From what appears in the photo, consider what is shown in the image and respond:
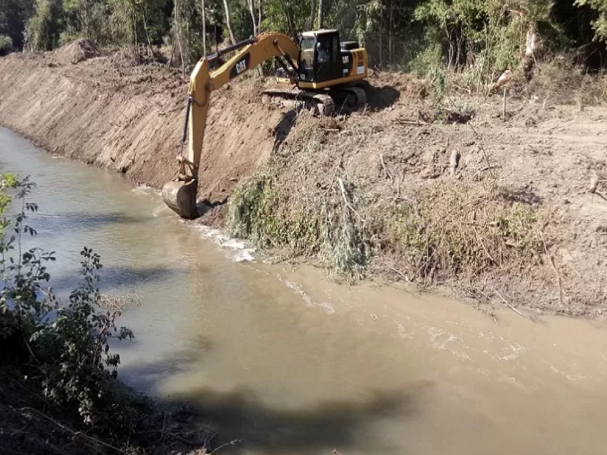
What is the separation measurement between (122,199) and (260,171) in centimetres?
475

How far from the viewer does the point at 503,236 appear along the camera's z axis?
399 inches

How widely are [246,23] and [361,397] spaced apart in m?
23.8

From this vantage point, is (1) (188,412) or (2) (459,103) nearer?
(1) (188,412)

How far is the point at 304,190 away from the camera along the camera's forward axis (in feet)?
39.2

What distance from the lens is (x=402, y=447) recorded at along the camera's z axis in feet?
22.0

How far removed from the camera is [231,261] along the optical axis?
11762 millimetres

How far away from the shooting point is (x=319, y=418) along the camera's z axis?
23.6ft

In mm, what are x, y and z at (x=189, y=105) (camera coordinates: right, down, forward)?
(-2459, -2624, 12550)

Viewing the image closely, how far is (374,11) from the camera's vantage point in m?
22.3

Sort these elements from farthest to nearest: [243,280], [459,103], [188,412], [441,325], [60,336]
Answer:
[459,103] → [243,280] → [441,325] → [188,412] → [60,336]

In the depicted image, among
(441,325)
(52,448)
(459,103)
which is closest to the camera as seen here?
(52,448)

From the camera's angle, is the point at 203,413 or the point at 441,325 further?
the point at 441,325

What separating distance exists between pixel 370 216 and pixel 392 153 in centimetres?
180

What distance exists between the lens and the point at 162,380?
7977 mm

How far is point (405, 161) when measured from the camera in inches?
469

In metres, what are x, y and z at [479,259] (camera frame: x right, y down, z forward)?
(3.05, 0.55, 10.16)

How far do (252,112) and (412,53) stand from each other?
30.9ft

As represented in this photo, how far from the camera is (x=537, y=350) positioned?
28.1 ft

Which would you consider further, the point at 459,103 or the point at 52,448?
the point at 459,103

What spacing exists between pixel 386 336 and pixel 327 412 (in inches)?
81.3

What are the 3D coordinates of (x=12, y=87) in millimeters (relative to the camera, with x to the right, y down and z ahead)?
(-16270, -7801, 32523)

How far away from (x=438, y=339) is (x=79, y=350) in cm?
524
